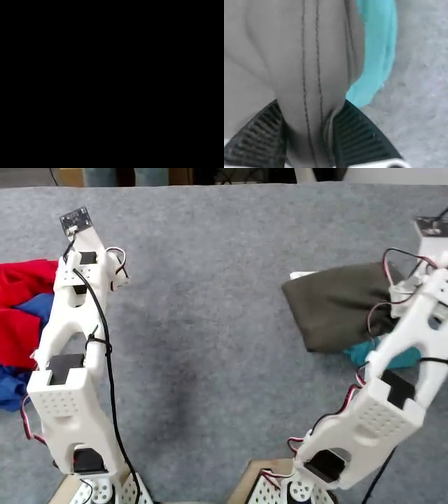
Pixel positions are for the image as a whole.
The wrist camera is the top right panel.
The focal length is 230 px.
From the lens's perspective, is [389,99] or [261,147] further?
[389,99]

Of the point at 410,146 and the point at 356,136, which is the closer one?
the point at 356,136

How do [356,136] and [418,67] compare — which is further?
[418,67]

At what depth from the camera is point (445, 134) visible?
0.845 ft

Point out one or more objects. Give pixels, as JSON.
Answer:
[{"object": "grey shirt", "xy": [241, 40]}]

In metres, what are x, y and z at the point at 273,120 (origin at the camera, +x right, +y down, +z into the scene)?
(-0.028, 0.017, 0.104)

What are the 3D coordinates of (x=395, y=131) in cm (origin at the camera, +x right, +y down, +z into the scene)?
(6.2, 4.9, 24.7)

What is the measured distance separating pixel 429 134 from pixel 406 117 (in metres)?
0.03

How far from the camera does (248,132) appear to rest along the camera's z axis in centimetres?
9.5

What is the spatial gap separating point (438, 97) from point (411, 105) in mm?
28

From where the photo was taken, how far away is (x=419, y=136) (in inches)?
9.97

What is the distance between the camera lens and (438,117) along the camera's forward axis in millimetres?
249

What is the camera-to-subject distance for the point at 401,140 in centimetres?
25.1

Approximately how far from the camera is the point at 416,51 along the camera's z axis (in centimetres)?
22.1

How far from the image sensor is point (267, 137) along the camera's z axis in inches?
3.72

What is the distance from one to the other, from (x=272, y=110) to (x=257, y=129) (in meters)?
0.01

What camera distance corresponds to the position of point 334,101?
0.364 feet
